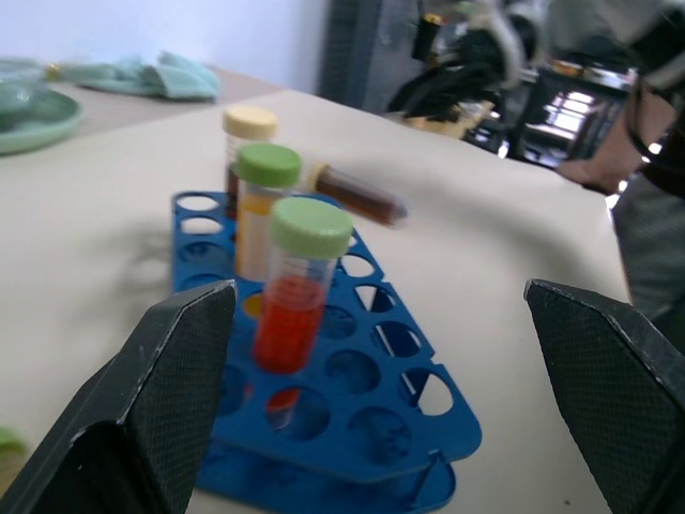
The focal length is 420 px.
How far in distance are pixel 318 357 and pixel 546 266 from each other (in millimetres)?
310

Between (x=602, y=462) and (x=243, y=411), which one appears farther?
(x=243, y=411)

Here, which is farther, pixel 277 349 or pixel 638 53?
pixel 638 53

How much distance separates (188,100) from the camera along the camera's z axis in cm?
66.2

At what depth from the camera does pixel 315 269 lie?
0.16 m

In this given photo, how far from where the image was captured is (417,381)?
8.33 inches

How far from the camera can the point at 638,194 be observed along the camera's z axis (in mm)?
792

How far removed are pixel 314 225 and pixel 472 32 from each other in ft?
1.05

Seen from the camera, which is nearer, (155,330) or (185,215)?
(155,330)

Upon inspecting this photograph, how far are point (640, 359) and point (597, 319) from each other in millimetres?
12

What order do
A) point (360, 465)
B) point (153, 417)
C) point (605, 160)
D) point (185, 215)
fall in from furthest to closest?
point (605, 160) → point (185, 215) → point (360, 465) → point (153, 417)

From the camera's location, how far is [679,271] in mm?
805

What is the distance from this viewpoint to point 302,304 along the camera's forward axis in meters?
0.17

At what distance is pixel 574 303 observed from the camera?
8.3cm

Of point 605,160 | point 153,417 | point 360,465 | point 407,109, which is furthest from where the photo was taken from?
point 605,160

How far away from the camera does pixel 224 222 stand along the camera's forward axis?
287 mm

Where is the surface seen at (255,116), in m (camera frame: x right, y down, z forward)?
(-0.054, -0.086, 0.260)

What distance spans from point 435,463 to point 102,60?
764mm

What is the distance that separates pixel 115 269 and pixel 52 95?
31.2 centimetres

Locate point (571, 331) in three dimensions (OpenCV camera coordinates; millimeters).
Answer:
(45, 15, 83)

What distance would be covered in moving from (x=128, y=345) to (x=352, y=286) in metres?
0.19

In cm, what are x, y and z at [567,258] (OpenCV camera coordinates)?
(23.7, 0.3, 44.2)

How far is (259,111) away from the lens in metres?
0.27
